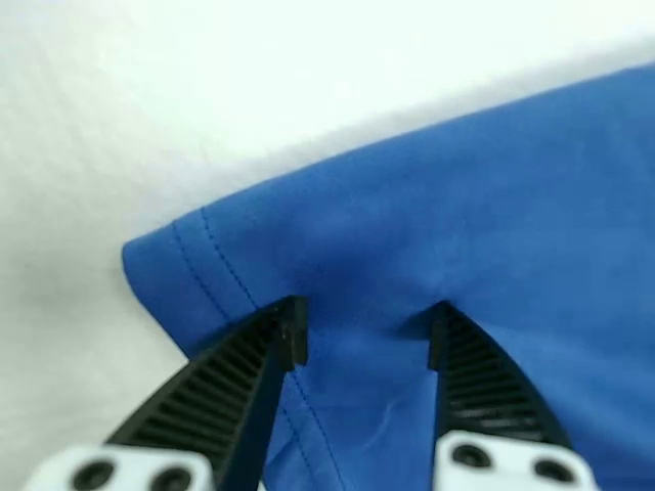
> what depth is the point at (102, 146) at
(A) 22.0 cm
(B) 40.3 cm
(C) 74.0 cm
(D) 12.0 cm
(D)
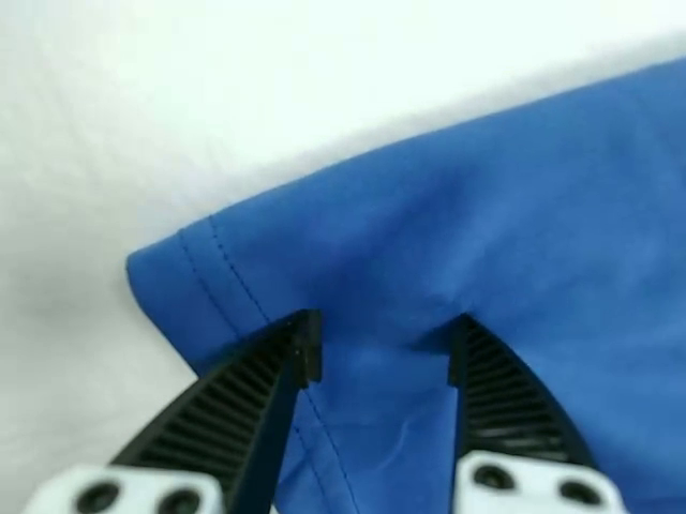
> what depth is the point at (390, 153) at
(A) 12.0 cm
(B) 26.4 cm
(A)
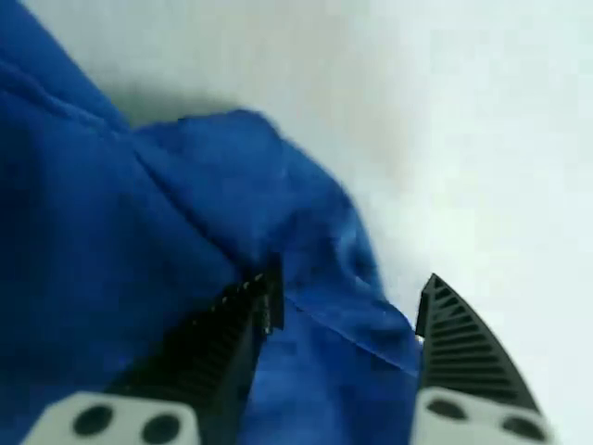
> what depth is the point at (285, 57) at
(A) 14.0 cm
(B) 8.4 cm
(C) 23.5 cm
(A)
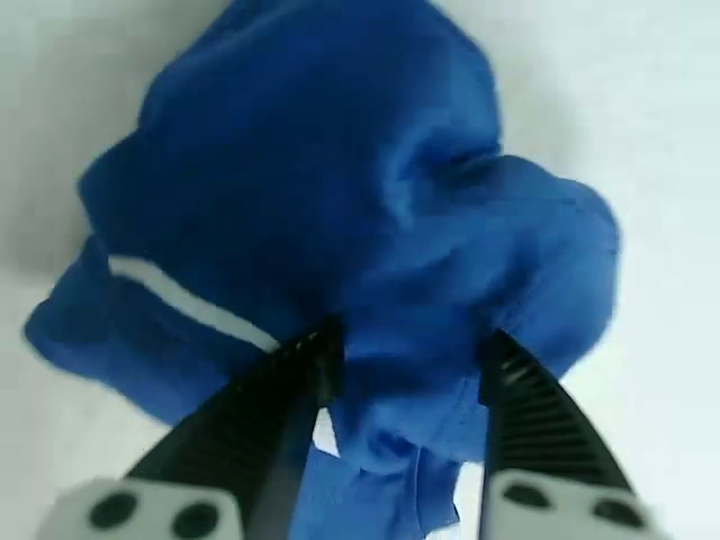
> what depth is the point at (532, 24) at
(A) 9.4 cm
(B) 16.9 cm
(B)
